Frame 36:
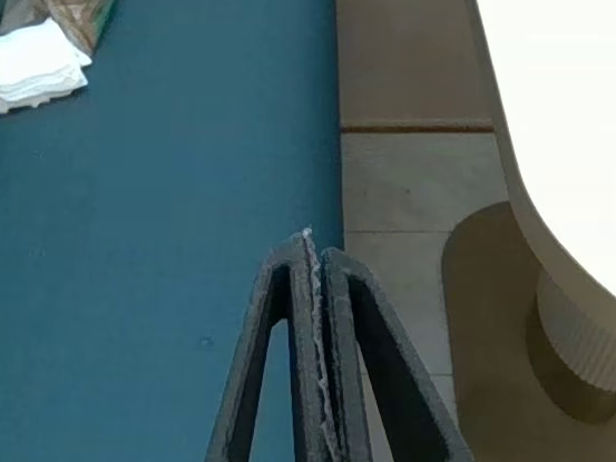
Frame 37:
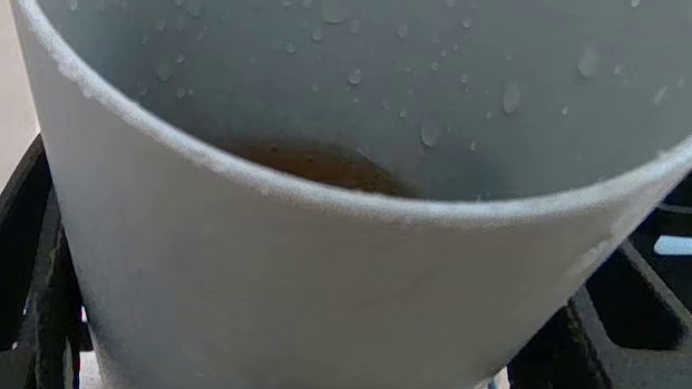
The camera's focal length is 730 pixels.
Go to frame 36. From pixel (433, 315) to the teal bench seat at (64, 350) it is 32.0 in.
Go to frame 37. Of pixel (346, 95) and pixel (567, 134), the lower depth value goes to pixel (567, 134).
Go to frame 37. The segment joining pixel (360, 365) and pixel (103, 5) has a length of 2.3 in.
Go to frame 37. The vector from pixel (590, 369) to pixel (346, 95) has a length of 2.4 in.
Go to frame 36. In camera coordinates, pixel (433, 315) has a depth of 52.9 in.
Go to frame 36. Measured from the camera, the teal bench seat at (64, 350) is 26.7 in away.
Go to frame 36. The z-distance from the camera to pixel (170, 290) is 28.8 in.
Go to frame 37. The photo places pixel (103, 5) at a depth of 3.7 in.
